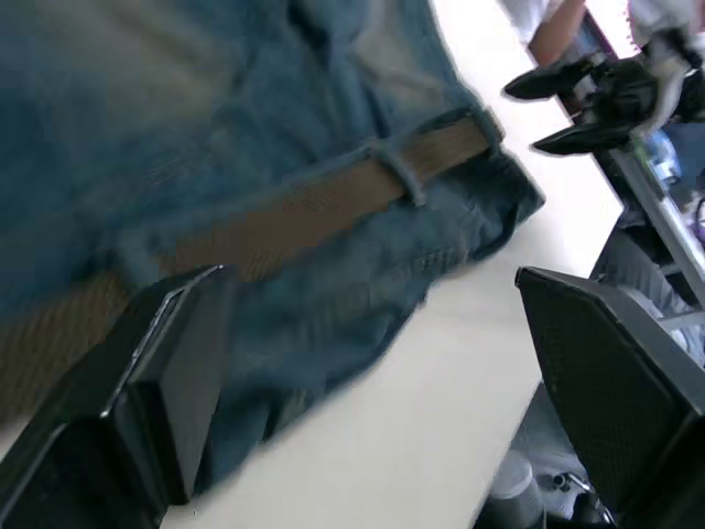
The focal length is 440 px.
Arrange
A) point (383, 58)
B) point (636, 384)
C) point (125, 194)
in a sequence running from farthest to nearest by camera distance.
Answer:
1. point (383, 58)
2. point (125, 194)
3. point (636, 384)

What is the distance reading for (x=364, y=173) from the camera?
11.63 inches

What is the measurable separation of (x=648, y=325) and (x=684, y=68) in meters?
0.383

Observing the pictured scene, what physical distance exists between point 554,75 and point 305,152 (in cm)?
28.2

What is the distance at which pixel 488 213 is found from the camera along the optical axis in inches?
14.41

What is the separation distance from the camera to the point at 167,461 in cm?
6.5

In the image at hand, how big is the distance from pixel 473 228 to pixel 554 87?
19.5 cm

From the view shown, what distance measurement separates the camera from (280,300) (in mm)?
221

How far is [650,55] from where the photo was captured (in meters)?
0.354

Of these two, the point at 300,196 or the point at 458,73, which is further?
the point at 458,73

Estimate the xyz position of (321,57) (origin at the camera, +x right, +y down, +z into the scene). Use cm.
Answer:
(-2.4, -16.1, 33.7)

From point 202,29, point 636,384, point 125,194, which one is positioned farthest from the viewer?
point 202,29

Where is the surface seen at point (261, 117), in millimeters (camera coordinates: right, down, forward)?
(-58, -93, 276)

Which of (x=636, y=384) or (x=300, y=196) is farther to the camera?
(x=300, y=196)

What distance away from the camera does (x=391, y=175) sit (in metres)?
0.308

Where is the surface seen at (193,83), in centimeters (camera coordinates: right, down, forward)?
(-9.6, -11.0, 26.2)

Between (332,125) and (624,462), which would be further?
(332,125)

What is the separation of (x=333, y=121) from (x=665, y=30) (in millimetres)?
280

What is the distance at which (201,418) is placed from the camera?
0.076 metres

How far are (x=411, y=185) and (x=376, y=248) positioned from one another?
0.213 ft

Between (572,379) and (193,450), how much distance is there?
0.224 ft

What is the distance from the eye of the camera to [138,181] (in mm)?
212

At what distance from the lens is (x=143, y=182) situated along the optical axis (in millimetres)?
213
